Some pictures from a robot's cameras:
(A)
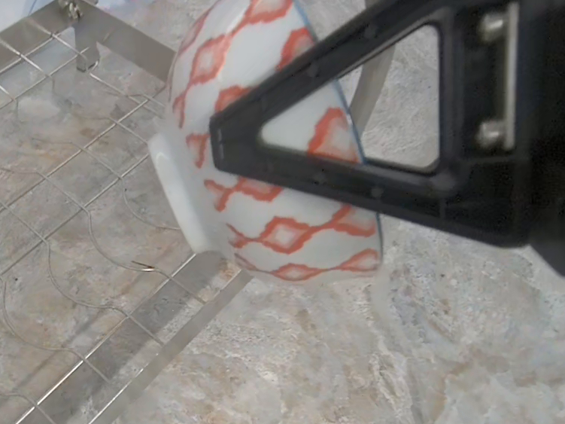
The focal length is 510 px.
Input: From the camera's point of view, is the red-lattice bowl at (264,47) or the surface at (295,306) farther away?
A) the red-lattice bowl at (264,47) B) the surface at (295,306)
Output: B
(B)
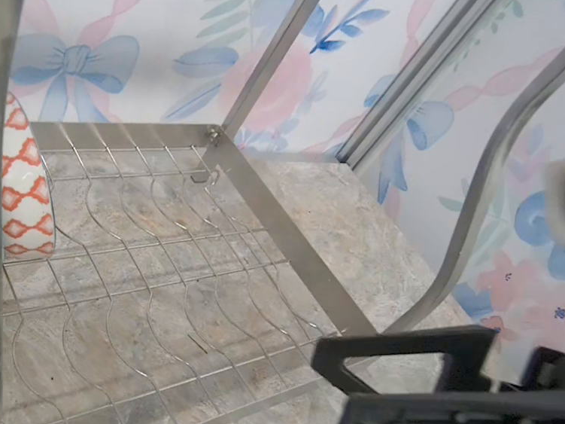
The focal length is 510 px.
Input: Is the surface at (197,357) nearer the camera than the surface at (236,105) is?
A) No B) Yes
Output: B
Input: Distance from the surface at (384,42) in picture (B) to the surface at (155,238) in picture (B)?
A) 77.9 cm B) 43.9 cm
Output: B
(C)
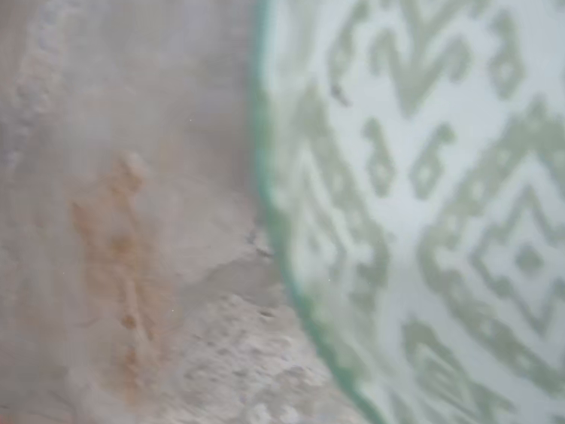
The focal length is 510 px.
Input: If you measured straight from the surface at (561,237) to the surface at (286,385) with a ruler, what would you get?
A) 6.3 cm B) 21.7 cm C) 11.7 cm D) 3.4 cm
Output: A
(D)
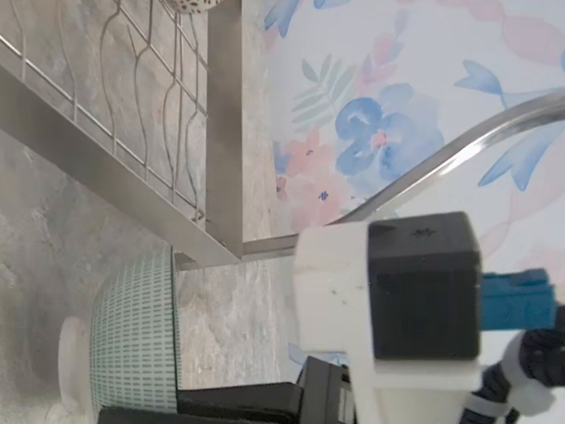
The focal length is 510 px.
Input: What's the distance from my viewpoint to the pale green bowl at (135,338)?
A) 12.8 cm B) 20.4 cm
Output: B
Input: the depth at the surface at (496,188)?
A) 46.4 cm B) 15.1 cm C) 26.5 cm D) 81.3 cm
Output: D
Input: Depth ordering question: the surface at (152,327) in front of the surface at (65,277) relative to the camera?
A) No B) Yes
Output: B
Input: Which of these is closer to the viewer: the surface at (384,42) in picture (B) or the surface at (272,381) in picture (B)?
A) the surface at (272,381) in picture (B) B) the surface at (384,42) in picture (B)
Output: A
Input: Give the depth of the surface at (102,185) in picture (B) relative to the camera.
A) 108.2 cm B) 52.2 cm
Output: B
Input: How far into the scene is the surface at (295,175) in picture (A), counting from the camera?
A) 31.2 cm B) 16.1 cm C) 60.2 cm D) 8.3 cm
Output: B
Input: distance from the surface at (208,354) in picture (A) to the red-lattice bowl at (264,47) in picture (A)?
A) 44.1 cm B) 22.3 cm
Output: B
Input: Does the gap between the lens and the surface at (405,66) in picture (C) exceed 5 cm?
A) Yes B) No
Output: A
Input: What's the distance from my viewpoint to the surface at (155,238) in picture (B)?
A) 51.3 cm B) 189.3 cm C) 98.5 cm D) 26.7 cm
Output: A
